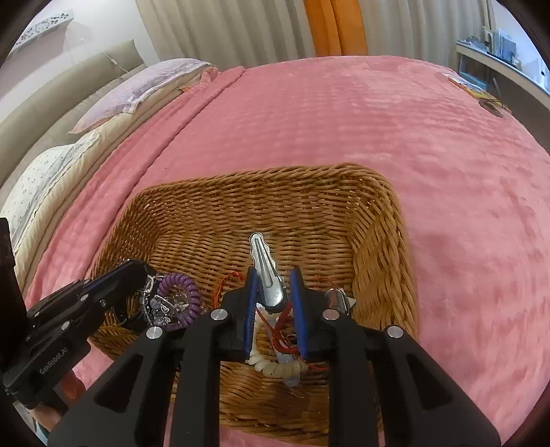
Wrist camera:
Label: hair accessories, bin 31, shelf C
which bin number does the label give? bin 31
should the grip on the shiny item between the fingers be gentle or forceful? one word Gentle
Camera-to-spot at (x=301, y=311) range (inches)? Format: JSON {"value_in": 3.4}
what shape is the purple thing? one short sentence It's a coiled ring.
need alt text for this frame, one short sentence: A black gripper holds a slim silver item over a wicker basket of small accessories on a pink bedspread.
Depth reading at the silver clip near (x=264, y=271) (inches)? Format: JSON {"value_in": 5.1}
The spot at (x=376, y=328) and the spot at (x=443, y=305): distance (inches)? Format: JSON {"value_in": 3.2}
